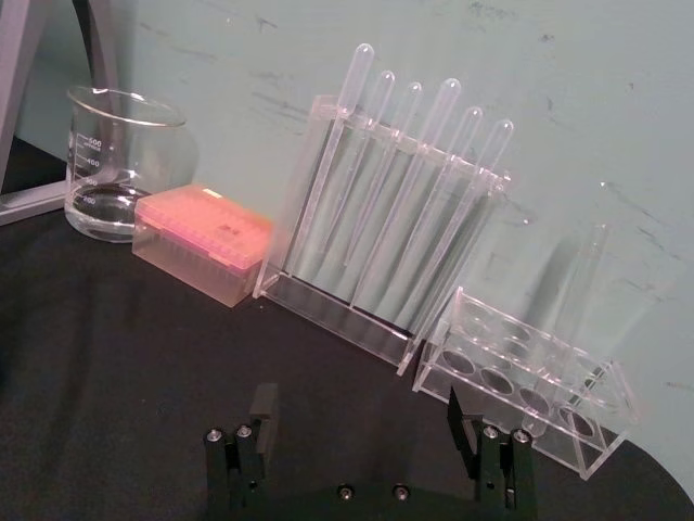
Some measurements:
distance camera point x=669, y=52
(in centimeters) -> I'd say 29.8 centimeters.
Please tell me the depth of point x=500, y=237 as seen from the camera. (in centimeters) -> It's about 38.2 centimeters away.
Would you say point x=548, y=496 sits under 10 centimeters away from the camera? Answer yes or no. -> no
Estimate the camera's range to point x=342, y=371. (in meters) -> Looks like 0.357 meters.
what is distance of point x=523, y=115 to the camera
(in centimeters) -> The camera is 34.1 centimeters from point x=523, y=115.
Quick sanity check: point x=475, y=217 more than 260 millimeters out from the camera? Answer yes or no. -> yes
